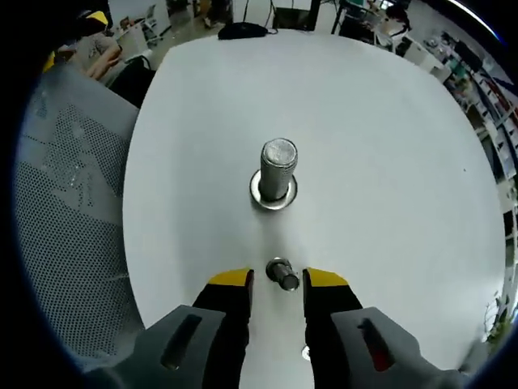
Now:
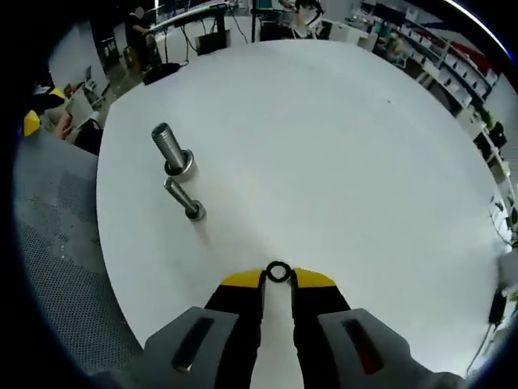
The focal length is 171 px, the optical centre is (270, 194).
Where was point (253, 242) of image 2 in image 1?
hidden
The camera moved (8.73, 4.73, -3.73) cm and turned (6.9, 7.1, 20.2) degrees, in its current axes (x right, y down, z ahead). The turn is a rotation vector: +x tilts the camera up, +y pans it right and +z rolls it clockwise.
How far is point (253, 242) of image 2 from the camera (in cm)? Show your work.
Same point in image 1: hidden, so can't triangulate
Depth ≈ 15.3 cm
